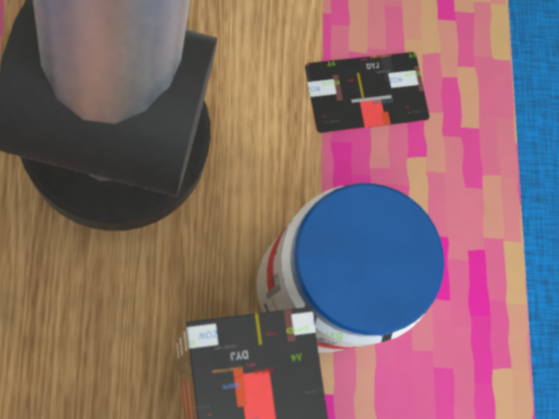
Operator: From where the camera is, is the card at 366,92 the more distant one compared to the jar at 355,265?
Robot: Yes.
Operator: From where the camera is, is the point at 345,127 the more distant one compared to the point at 5,110?
Robot: Yes.
Operator: From where the camera is, is the point at 495,74 the more distant one compared to the point at 186,47?
Robot: Yes.
